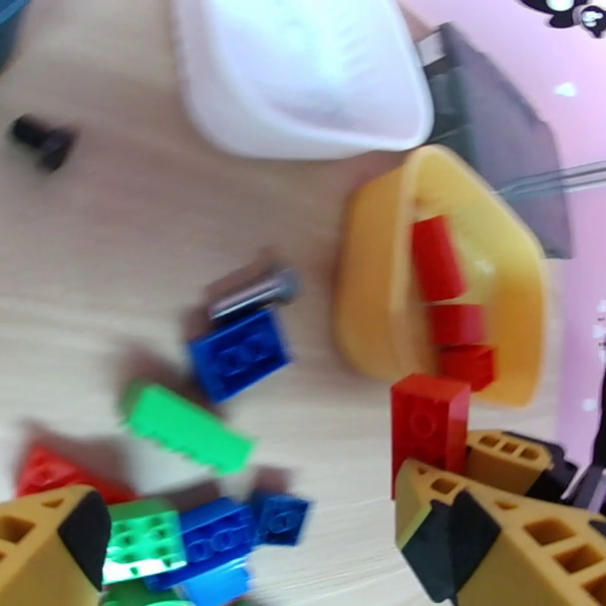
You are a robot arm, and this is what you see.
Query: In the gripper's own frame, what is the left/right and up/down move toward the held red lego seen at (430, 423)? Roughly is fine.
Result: The gripper should go 6 centimetres to the right and 3 centimetres down.
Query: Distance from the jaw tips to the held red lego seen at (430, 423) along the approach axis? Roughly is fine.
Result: 6 centimetres.
